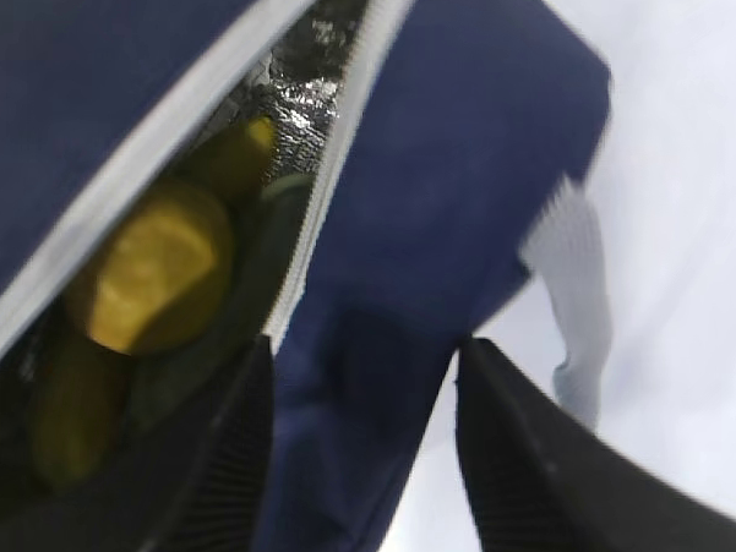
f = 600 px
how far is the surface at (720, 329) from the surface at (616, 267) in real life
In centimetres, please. approx 6.8 centimetres
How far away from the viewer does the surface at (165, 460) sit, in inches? 3.1 inches.
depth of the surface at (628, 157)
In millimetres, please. Estimated at 342 millimetres.
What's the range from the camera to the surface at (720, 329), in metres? Looks like 0.342 metres.
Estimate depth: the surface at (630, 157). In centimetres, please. The depth is 34.2 centimetres.
